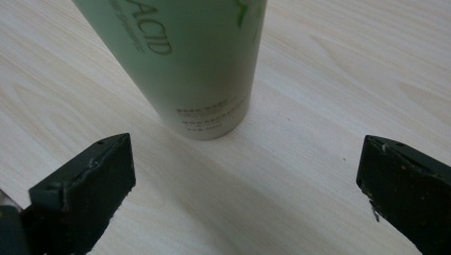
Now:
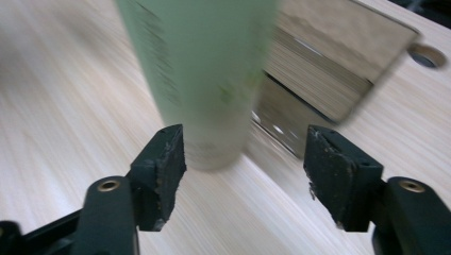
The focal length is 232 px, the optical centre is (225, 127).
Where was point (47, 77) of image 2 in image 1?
out of view
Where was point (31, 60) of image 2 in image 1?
out of view
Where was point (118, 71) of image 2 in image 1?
out of view
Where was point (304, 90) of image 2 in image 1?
out of view
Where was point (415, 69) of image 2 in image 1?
out of view
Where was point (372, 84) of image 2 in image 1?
out of view
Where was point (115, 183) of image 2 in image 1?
on the gripper
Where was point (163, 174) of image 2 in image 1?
on the gripper
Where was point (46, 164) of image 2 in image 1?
out of view
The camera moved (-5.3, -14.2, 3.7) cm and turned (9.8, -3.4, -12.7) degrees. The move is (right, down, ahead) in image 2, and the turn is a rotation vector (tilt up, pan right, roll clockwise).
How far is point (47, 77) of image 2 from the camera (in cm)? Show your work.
Match in image 1: out of view, so can't triangulate
Depth ≈ 27.9 cm
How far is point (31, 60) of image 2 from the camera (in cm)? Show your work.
Match in image 1: out of view, so can't triangulate
Depth ≈ 29.3 cm
